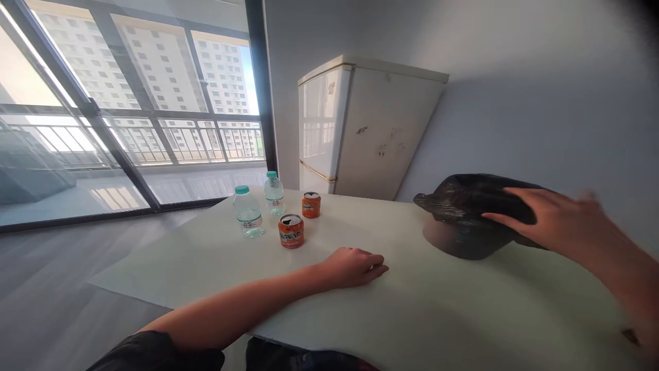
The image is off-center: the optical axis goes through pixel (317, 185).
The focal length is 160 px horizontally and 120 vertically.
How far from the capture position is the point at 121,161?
1.40m

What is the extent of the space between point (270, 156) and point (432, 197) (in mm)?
1572

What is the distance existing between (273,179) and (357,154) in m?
0.45

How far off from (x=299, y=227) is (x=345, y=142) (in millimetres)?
546

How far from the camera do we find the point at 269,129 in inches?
59.12

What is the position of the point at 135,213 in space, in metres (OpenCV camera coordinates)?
(-1.996, 0.403, 1.755)

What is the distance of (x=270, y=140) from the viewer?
1579 mm

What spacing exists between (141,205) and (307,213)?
5.66 metres

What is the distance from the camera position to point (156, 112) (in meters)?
1.98

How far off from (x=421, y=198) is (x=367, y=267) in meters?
0.33

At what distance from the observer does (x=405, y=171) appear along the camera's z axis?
101.3 centimetres

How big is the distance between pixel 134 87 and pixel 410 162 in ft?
9.53

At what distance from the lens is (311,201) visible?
533 mm

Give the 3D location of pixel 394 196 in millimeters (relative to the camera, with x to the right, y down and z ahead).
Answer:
(586, 105, 1194)

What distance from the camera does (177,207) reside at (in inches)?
59.23

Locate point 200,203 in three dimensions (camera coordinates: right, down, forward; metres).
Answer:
(-1.044, 0.207, 1.441)

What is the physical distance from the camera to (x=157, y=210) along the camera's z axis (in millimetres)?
1789

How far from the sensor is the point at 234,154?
301.4 cm
